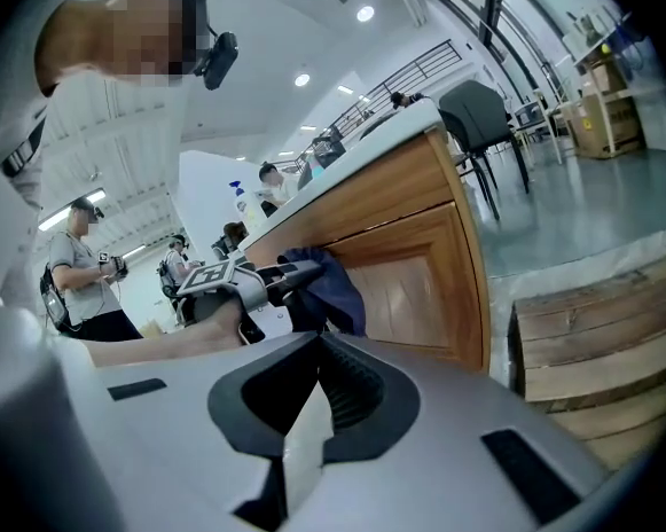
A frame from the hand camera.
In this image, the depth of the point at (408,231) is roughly 19.4 centimetres.
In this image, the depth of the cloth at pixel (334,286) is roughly 24.1 centimetres.
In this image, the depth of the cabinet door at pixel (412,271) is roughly 22.5 centimetres.
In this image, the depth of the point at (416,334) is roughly 28.2 centimetres.
